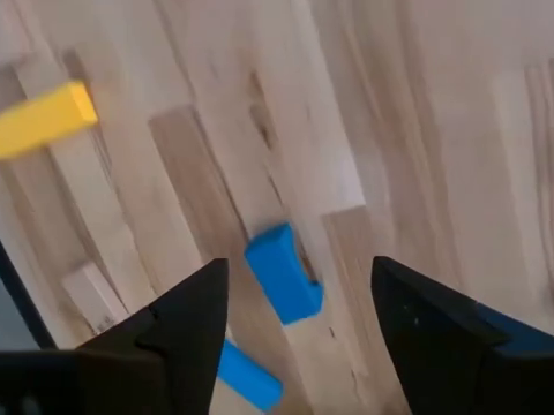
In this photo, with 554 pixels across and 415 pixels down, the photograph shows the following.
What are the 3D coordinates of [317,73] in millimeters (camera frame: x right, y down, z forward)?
(26, -85, 237)

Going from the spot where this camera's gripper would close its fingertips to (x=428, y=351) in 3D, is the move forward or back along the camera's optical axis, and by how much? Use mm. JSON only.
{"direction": "back", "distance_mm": 34}

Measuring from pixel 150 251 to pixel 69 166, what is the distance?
0.092 meters

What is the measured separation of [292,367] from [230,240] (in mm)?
119

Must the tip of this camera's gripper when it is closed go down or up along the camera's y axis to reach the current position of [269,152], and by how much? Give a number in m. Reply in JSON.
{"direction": "up", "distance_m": 0.057}

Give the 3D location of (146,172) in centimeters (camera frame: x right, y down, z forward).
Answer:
(-9.8, -2.6, 27.9)

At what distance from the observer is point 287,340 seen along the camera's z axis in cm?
30.0

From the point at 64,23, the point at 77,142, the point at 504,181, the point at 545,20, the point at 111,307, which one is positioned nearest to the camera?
the point at 545,20

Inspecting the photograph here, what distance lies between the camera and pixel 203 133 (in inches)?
10.34

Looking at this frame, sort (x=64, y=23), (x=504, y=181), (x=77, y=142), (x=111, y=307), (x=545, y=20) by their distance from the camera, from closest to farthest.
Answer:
(x=545, y=20)
(x=504, y=181)
(x=64, y=23)
(x=77, y=142)
(x=111, y=307)

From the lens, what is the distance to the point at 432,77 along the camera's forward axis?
0.226 meters

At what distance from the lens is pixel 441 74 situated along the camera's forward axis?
225mm

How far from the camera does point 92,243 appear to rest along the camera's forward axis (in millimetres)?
308

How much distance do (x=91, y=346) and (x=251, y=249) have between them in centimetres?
19.5

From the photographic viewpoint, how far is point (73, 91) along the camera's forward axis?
25.6cm

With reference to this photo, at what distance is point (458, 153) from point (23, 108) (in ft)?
0.989

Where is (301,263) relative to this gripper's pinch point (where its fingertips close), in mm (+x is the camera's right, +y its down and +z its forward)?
(10, 22, 169)

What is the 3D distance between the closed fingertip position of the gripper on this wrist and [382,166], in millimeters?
157

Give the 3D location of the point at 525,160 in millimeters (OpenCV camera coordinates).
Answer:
(152, -29, 230)

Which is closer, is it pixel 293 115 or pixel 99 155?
pixel 293 115

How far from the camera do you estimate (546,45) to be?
0.211 meters

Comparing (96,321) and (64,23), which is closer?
(64,23)

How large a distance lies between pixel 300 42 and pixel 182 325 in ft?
0.689

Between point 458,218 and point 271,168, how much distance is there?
5.05 inches

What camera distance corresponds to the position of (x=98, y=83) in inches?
10.45

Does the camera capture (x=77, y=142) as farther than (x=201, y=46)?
Yes

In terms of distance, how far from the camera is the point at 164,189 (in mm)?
281
